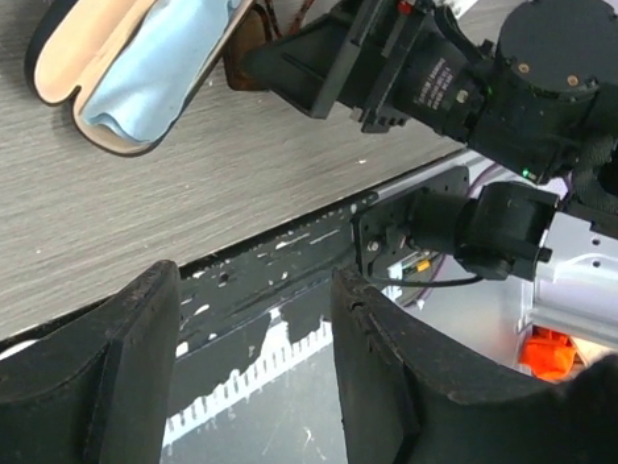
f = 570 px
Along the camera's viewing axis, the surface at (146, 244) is 39.9 centimetres out.
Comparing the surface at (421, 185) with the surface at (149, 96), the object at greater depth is the surface at (421, 185).
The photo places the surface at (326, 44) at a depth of 35.7 centimetres.
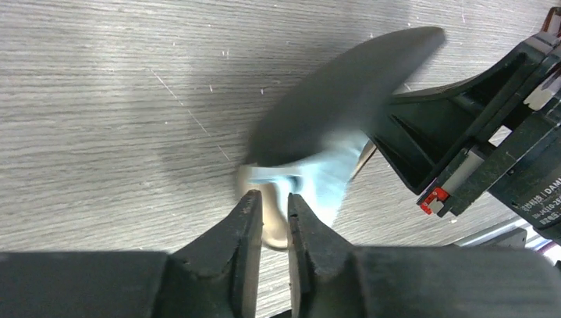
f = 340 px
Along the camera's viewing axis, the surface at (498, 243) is 43.2 centimetres out.
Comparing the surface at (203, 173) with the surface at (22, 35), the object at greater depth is the surface at (203, 173).
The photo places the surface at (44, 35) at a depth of 15.3 centimetres.
